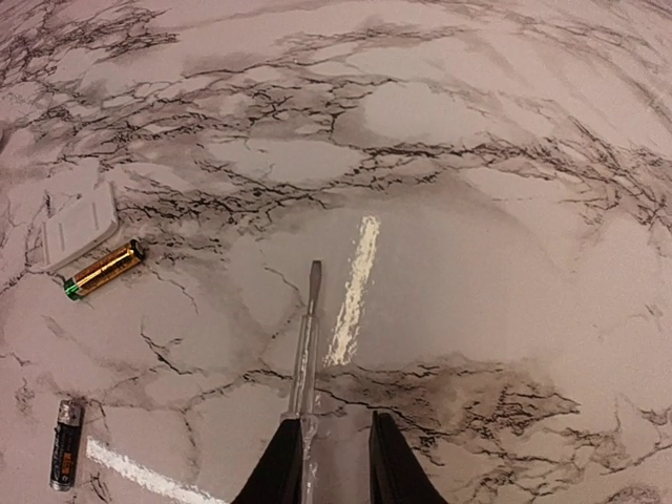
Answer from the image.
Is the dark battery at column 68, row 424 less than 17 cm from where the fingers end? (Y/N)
Y.
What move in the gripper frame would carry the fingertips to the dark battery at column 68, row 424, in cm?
11.1 left / 2.9 down / 0.7 forward
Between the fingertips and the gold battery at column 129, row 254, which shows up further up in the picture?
The gold battery at column 129, row 254.
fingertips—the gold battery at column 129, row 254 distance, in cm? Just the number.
10.9
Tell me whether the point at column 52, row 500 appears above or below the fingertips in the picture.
Below.
